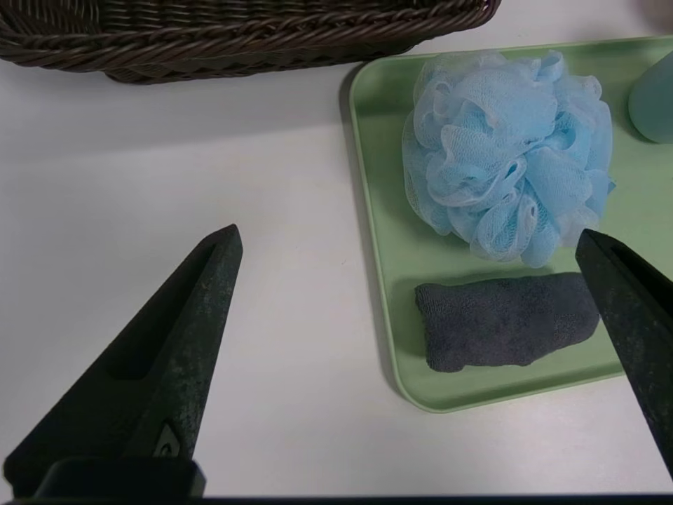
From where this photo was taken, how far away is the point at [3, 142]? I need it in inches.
13.3
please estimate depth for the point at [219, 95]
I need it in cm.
35.0
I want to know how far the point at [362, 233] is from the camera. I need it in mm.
340
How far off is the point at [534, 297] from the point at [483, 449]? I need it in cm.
12.0
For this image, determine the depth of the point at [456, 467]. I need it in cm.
31.9
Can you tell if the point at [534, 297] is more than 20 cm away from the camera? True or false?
True.
